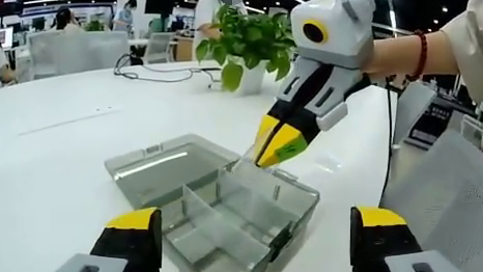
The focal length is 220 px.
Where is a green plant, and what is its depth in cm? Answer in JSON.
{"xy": [252, 37], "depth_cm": 65.8}
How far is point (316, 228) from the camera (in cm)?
23.7
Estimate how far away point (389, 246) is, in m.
0.063
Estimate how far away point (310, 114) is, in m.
0.196
